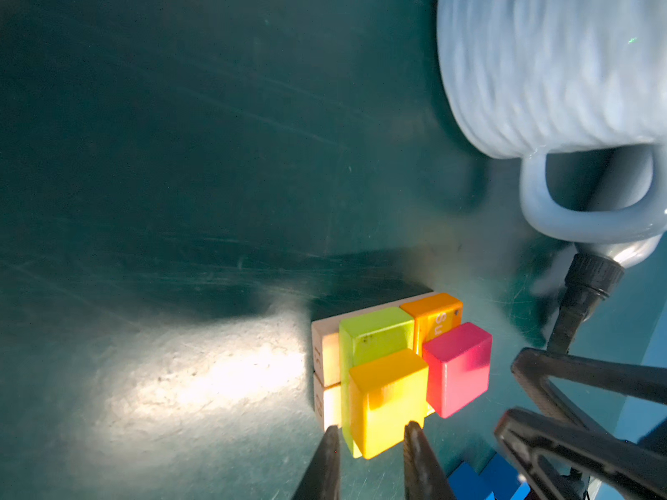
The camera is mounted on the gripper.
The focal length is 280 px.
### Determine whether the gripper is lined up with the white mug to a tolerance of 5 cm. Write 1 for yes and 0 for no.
0

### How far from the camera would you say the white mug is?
Maybe 8.7 cm.

